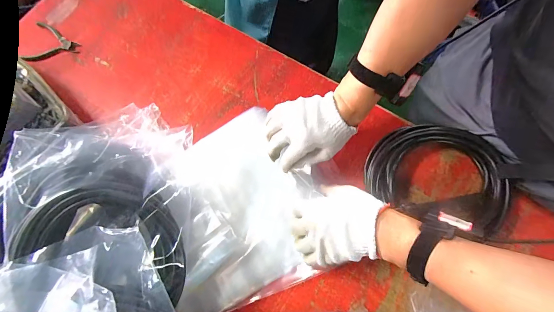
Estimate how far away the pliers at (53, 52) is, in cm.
61.0
